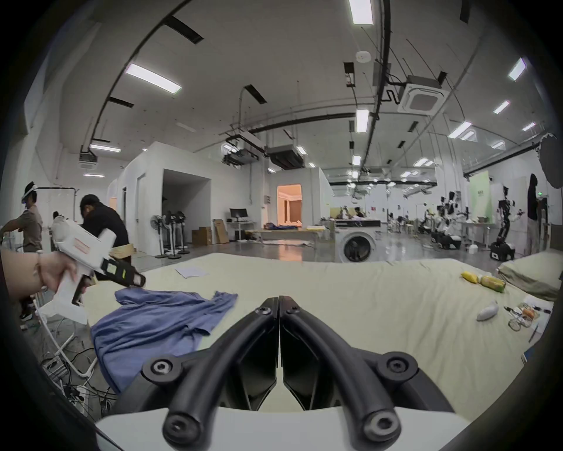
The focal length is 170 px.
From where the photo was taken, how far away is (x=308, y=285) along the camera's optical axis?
0.718 metres

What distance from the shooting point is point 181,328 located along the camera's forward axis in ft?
1.130

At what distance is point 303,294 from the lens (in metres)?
0.632

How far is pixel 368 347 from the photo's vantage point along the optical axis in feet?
0.970

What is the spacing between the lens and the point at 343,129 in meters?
6.955

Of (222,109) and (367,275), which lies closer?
(367,275)

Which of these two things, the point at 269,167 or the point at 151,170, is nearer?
the point at 151,170

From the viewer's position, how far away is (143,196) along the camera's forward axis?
11.611 ft

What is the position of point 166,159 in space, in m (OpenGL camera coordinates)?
(-3.271, 1.877, -3.739)

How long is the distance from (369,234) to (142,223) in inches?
205.78

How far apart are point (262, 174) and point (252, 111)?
109.56 inches

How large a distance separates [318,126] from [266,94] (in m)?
3.160

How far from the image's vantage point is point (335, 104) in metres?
5.108

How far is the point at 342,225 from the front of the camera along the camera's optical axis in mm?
1977

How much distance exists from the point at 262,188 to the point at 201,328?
6.909 m

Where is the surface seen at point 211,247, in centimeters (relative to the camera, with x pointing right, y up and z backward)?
(-225.9, -67.8, -506.1)

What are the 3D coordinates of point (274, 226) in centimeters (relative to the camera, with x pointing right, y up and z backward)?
(-9.0, -0.6, -218.1)

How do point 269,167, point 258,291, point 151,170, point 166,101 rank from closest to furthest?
point 258,291, point 151,170, point 166,101, point 269,167

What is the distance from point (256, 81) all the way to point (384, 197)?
760.3cm

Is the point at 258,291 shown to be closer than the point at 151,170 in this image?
Yes

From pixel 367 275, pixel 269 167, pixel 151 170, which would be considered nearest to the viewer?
pixel 367 275

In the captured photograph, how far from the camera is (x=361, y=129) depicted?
12.907 feet

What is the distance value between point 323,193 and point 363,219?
560.5 cm
